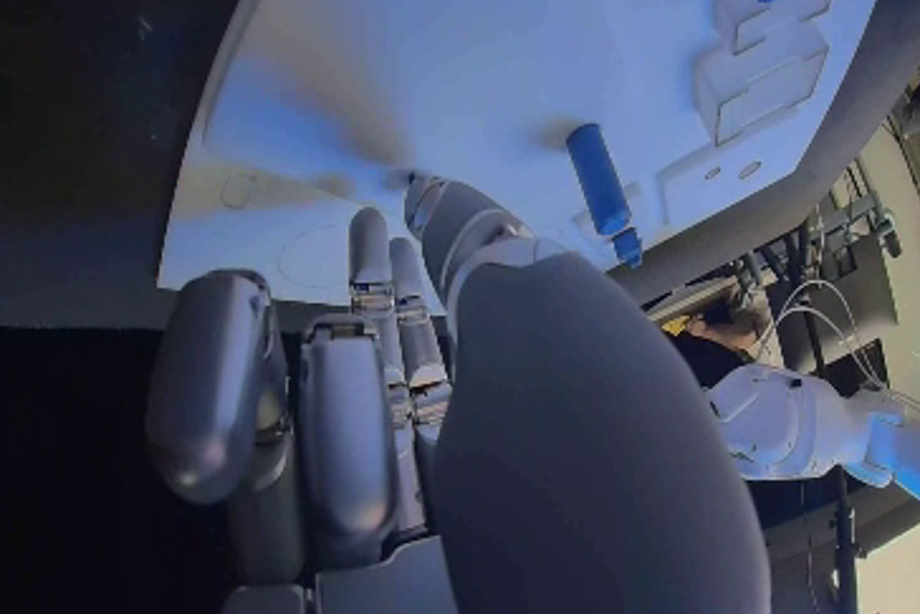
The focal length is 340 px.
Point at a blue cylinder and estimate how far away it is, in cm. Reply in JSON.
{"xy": [587, 152], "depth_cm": 13.2}
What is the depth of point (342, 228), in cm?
16.9
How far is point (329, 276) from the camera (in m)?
0.207
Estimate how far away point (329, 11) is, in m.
0.073
